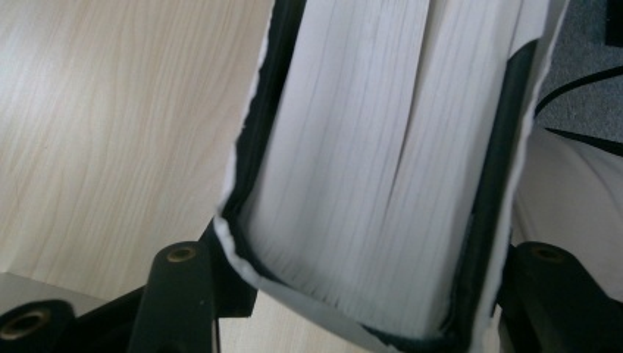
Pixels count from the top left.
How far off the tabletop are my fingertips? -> 5.9 in
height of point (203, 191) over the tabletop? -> 0.0 in
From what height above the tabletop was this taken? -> 10.3 in
